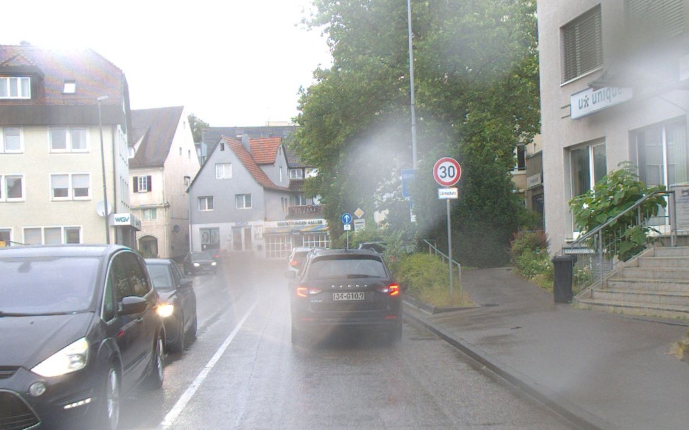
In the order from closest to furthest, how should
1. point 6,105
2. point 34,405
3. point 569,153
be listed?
1. point 34,405
2. point 569,153
3. point 6,105

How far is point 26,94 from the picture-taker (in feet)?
180

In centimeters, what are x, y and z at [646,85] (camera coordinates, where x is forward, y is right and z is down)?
(1604, 545, -224)

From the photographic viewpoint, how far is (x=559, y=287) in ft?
60.6

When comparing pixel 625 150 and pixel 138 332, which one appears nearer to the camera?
pixel 138 332

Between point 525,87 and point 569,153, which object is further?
point 525,87

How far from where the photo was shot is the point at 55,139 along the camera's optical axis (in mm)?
59340

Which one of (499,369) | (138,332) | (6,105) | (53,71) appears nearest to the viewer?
(138,332)

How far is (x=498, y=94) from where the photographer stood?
32.2 metres

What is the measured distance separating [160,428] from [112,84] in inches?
2033

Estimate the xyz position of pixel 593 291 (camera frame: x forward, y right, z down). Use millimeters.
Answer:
(17088, 4807, 1395)

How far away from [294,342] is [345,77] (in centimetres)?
2031

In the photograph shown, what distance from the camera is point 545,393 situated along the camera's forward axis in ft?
29.2

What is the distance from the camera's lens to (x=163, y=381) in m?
10.2

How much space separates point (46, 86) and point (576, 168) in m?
40.8

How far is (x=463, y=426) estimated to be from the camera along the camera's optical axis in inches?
308

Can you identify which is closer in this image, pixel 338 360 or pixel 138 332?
pixel 138 332

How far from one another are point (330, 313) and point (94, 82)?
47.6 m

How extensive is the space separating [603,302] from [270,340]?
234 inches

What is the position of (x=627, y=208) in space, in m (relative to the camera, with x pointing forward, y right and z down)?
(17.82, 5.69, -0.13)

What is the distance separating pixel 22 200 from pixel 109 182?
7.45 m

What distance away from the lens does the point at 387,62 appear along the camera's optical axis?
31595 millimetres

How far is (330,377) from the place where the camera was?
11.0 metres
